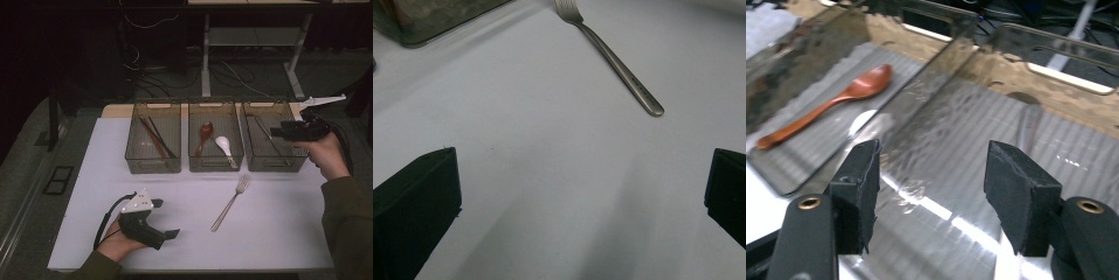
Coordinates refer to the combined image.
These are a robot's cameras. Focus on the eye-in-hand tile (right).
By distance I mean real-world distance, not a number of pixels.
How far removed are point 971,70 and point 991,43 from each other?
45 mm

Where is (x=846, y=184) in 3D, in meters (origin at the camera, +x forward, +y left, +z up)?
(0.067, 0.023, -0.012)

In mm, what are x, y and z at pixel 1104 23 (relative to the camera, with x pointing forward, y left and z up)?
(1563, -988, 671)

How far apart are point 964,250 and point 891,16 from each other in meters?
0.310

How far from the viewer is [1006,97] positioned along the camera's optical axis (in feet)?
1.014

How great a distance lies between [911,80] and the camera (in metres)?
0.221

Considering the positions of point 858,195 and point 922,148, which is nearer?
point 858,195

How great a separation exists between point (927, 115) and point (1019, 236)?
152mm

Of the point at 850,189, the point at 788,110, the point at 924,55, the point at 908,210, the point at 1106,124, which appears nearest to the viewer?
the point at 850,189

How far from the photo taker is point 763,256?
5.8cm

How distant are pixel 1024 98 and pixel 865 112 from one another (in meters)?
0.188

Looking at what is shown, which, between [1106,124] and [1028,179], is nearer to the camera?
[1028,179]

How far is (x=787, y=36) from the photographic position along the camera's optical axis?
0.280 metres

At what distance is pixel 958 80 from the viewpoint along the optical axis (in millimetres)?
239

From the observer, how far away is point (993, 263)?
202 mm

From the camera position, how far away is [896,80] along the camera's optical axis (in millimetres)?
335

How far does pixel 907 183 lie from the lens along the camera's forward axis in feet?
0.797
